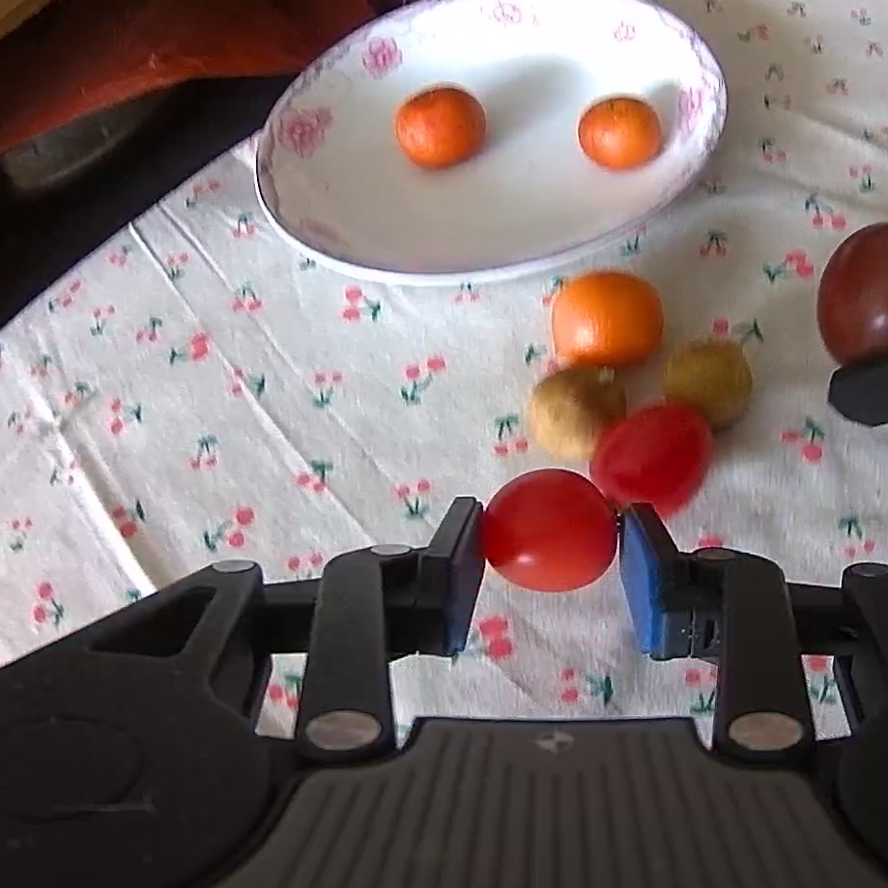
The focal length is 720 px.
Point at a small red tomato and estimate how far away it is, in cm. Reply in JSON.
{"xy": [549, 529], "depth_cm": 14.5}
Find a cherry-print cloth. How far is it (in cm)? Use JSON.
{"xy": [182, 375], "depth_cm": 24.0}
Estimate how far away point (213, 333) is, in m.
0.249
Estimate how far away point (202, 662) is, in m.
0.066
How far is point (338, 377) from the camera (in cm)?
23.6
